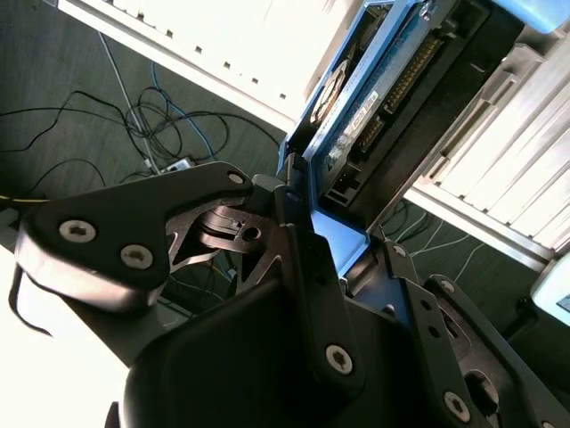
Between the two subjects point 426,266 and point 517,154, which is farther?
point 426,266

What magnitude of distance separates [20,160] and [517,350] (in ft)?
7.87

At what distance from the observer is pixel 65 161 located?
148.8cm

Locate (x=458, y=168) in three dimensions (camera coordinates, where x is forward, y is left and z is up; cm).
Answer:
(46.4, -23.1, 5.8)

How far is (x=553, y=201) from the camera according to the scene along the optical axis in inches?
18.39

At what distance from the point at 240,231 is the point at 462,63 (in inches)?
3.47

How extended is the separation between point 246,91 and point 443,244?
4.194 feet

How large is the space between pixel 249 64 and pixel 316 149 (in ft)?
1.05

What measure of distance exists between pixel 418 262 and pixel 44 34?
170.9 cm

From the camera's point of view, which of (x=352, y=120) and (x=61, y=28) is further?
(x=61, y=28)

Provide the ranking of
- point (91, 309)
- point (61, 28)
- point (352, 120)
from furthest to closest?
point (61, 28) → point (352, 120) → point (91, 309)

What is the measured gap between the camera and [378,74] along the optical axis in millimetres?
131

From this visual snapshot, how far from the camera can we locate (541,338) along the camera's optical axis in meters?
1.58

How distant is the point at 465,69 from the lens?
0.11 meters

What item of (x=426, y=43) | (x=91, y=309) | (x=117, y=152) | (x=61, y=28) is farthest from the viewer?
(x=117, y=152)

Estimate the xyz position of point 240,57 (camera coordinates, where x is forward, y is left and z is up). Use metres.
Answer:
(0.434, 0.053, 0.192)

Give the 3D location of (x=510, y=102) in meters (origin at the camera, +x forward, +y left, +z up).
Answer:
(0.418, -0.272, 0.131)

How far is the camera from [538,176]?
45.4 centimetres

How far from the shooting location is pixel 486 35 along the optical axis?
0.347 feet

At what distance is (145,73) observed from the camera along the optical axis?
1285 mm

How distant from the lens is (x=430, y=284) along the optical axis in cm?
12.2

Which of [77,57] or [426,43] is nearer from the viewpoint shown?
[426,43]

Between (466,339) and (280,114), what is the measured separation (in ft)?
1.30
